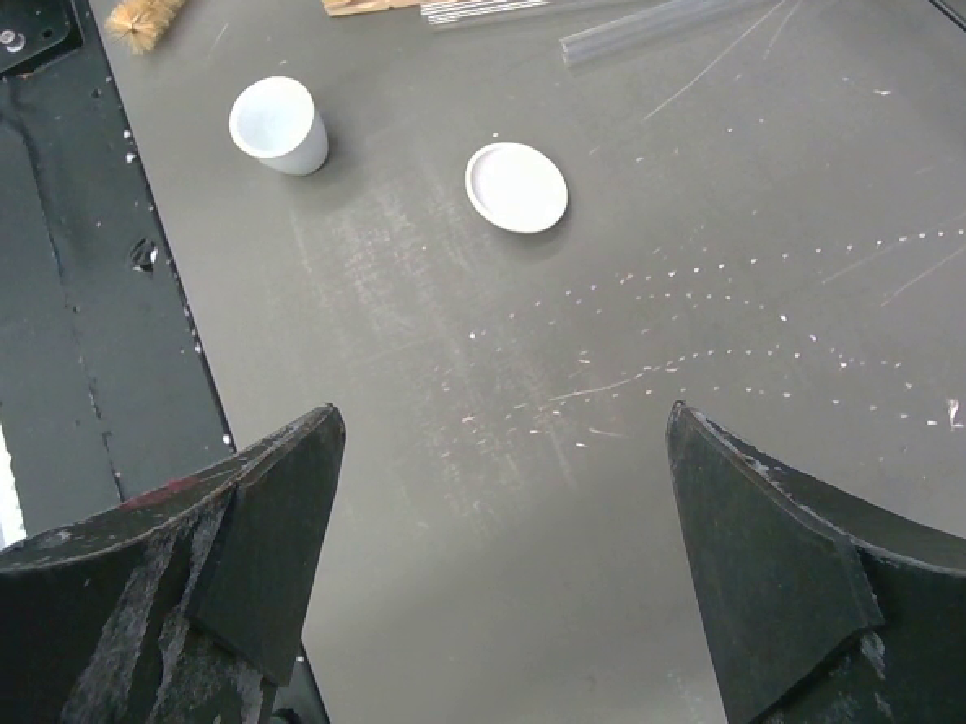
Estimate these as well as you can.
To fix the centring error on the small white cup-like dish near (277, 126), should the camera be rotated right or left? Left
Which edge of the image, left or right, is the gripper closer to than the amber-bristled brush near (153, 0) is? Right
